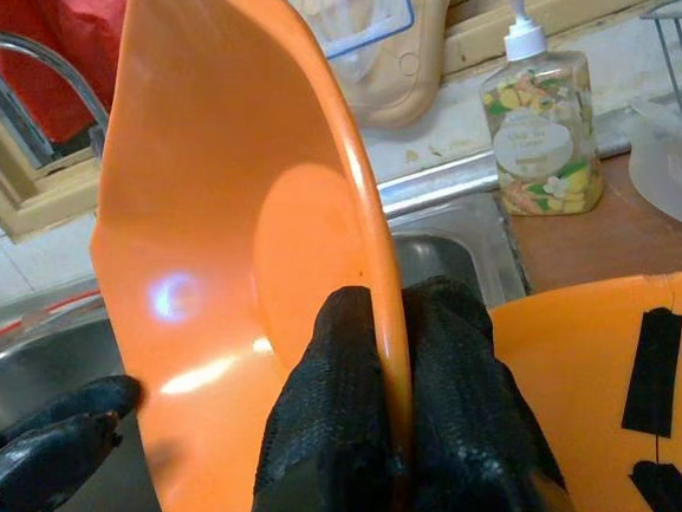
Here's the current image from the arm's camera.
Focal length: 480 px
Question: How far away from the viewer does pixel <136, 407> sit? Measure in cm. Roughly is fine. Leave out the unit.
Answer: 22

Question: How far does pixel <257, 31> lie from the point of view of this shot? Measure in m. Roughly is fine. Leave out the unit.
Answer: 0.09

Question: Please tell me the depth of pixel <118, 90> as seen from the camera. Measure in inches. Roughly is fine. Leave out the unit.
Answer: 7

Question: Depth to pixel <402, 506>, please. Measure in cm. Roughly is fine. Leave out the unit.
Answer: 6

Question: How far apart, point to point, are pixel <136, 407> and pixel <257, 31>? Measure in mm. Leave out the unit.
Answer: 193

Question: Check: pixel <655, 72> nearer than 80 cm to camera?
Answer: Yep.

